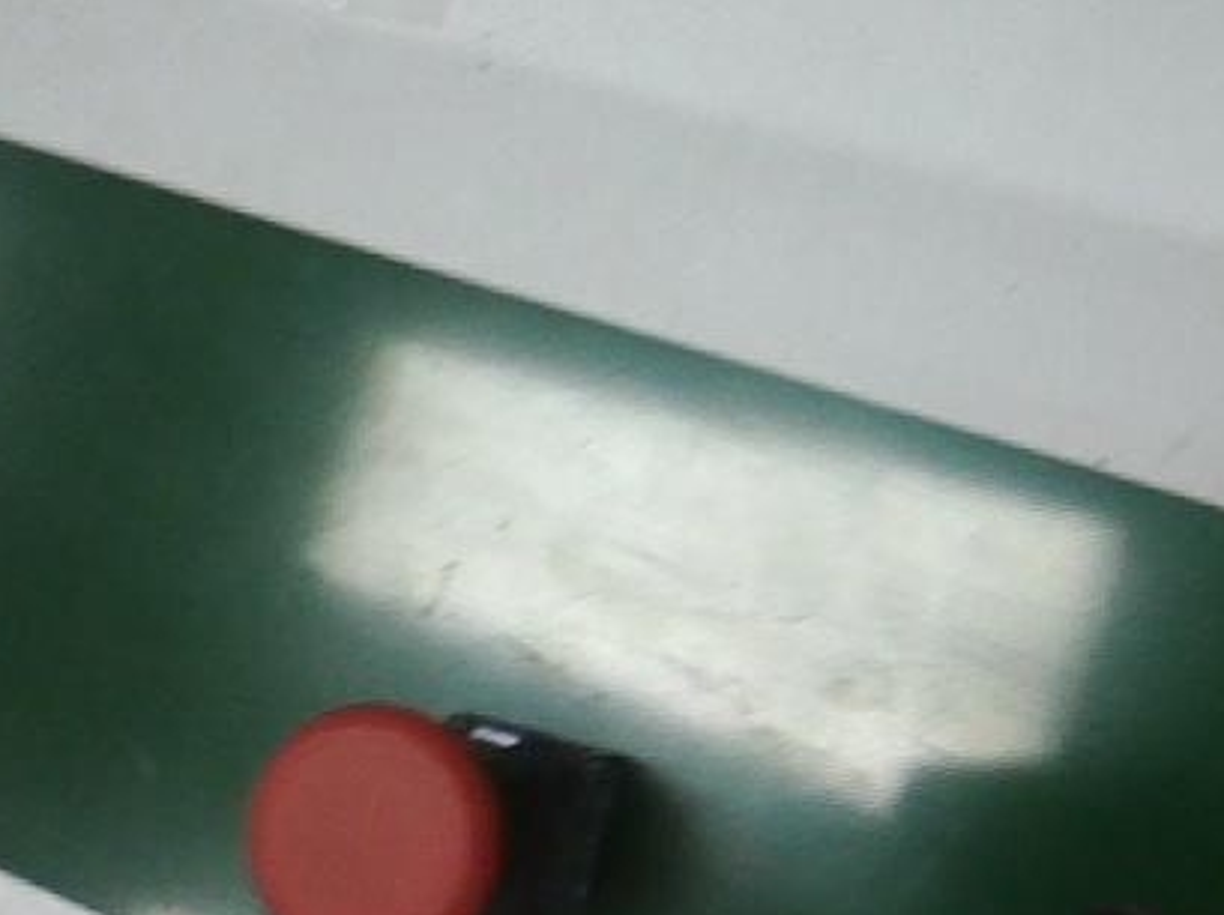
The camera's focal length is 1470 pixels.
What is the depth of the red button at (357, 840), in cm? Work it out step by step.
Physical size ~ 3.6 cm
Edge pixels: (246, 840), (498, 840)
Size in pixels = 498 - 246 = 252 px
Distance from the camera = focal length * physical size / size in pixels = 1470 * 3.6 / 252 = 21.0 cm
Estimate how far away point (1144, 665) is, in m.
0.257
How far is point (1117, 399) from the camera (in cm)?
33.2
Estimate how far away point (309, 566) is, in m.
0.296
